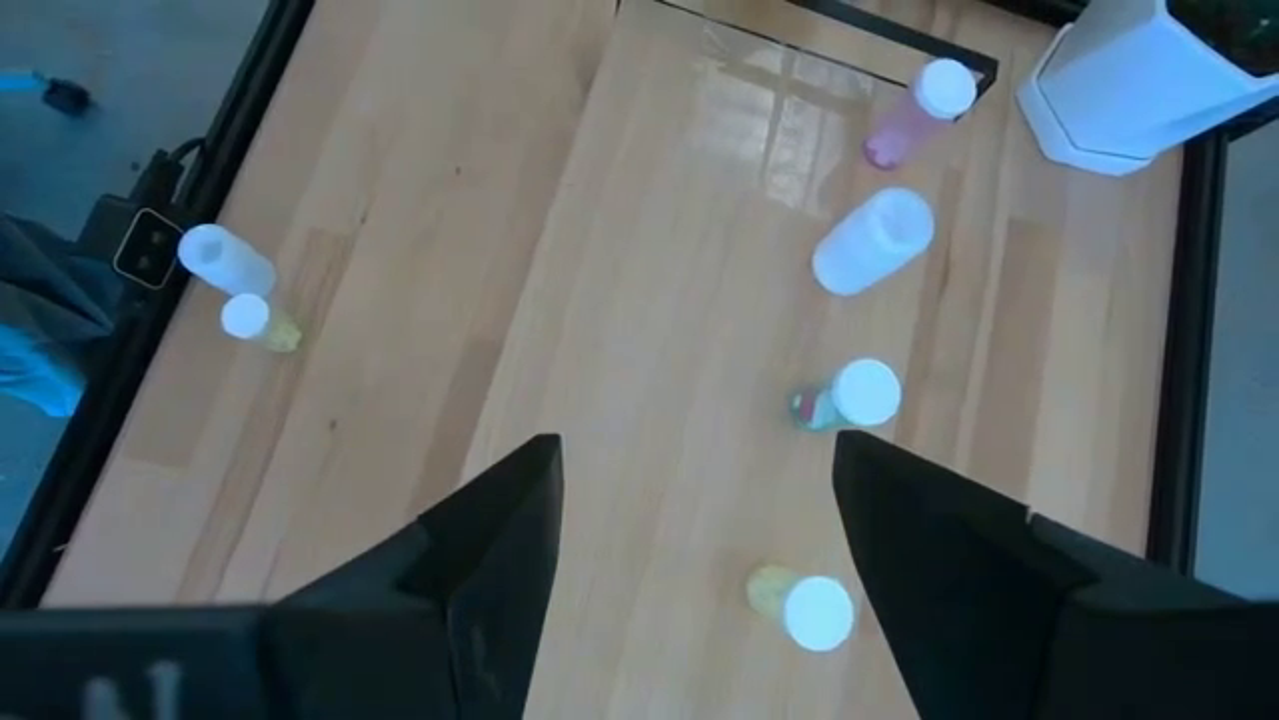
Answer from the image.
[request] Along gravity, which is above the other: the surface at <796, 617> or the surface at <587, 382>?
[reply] It's the surface at <796, 617>.
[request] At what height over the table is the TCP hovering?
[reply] The drop is 7.7 in.
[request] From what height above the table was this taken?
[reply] It's 12.0 in up.
